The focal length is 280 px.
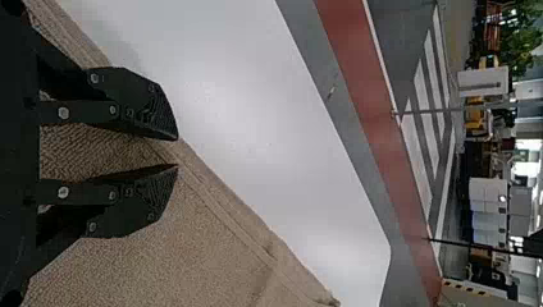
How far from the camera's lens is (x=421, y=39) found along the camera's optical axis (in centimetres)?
435.7

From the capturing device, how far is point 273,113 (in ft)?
1.022

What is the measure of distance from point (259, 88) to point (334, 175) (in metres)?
0.194

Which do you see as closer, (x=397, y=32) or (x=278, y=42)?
(x=278, y=42)

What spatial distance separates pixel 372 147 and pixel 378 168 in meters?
0.279

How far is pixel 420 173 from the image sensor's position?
13.734 feet

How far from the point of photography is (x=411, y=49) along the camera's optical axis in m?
3.870

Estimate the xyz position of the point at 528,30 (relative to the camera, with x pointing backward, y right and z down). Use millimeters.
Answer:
(-8303, 7733, -3692)

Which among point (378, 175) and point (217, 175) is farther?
point (378, 175)

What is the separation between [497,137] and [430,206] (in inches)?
195.39

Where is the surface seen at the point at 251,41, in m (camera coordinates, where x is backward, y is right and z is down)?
(-0.285, -0.021, -0.114)

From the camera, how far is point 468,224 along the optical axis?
680.8cm

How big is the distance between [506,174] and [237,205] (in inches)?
370.22

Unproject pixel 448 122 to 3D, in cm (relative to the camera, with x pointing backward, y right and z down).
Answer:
(-612.2, 394.2, -67.2)

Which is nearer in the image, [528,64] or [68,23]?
[68,23]

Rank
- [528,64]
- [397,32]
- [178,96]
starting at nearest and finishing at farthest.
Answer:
[178,96] → [397,32] → [528,64]

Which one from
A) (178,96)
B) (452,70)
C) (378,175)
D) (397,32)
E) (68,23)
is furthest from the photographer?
(452,70)

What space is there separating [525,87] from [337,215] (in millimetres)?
13426

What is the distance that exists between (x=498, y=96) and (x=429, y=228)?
433.9 centimetres

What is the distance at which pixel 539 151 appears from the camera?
26.199 ft

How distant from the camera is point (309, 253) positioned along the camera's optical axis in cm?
36.8

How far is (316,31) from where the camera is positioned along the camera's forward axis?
1.903 meters

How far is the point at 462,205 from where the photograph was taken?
687.9 centimetres
